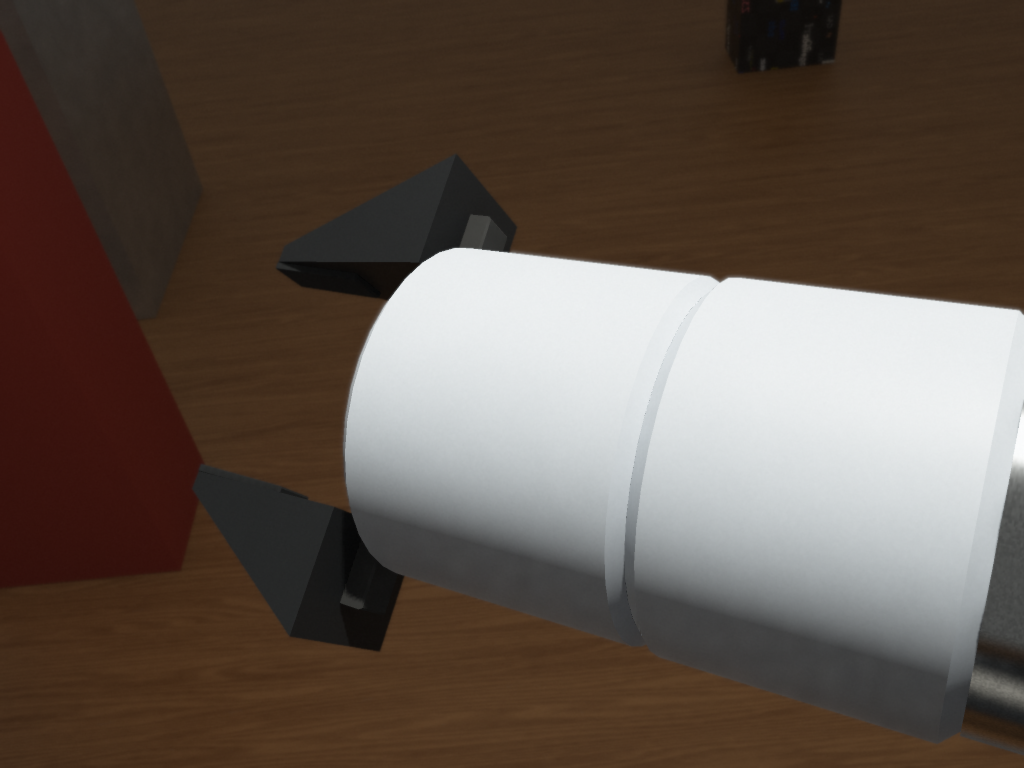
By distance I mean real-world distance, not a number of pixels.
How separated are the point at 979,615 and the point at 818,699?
3.4 cm

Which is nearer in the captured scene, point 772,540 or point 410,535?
point 772,540

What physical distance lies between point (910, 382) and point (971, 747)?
1270mm

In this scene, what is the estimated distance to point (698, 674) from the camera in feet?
4.338

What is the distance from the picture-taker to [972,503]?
0.135 metres

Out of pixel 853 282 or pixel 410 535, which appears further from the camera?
pixel 853 282

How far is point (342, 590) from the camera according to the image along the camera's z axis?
0.679ft

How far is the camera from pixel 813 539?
0.144 m

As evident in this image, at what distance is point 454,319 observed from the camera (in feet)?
0.596

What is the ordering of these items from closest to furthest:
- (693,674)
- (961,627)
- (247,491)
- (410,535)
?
(961,627) < (410,535) < (247,491) < (693,674)

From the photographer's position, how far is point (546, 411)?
0.166 metres

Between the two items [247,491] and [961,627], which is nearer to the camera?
[961,627]

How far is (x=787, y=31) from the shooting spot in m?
2.522

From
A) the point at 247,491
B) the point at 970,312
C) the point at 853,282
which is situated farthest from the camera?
the point at 853,282

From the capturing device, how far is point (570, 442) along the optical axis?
0.163 metres

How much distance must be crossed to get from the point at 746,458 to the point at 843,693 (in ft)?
0.135

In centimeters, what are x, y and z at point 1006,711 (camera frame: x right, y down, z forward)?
(7.2, 4.8, 14.1)

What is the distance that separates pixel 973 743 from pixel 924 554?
1.272m

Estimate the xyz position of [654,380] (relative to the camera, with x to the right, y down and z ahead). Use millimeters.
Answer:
(24, -1, 163)

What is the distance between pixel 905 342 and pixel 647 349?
0.133 ft

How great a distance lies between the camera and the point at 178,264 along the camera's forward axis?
219.8 centimetres

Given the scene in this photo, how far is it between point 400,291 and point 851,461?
0.301ft

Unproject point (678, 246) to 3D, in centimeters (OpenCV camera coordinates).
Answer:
(35.4, -29.2, 205.2)
